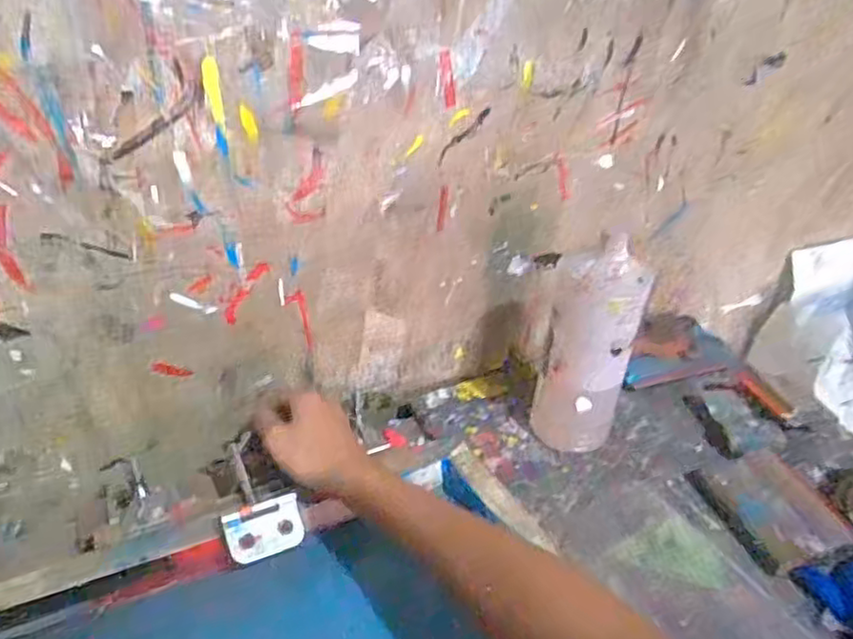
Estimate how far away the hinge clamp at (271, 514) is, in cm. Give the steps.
Opposite edges: (248, 432), (248, 565)
Real size ≈ 11.1 cm
Apparent size = 565 - 432 = 133 px
Focal length ≈ 670 px
Depth = focal length × real size / apparent size = 670 × 11.1 / 133 = 55.9 cm
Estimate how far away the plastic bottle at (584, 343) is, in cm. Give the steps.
Opposite edges: (619, 233), (554, 450)
Real size ≈ 21.7 cm
Apparent size = √((619 - 554)² + (450 - 233)²) = 227 px
Depth = focal length × real size / apparent size = 670 × 21.7 / 227 = 64.0 cm
